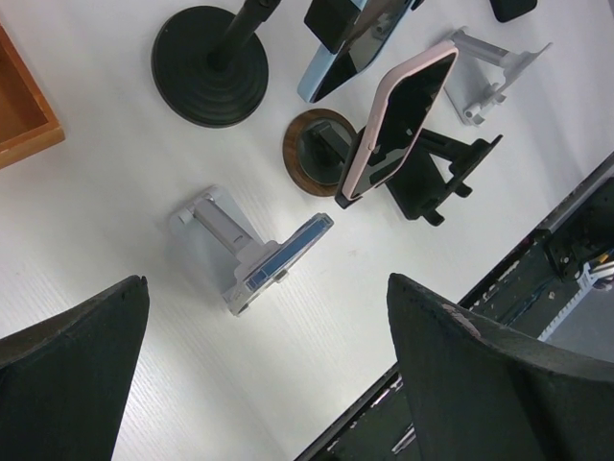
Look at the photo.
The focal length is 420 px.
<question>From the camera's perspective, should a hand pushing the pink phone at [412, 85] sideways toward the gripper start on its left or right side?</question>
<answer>right</answer>
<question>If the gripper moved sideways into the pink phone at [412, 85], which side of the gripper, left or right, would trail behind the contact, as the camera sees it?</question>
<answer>left</answer>
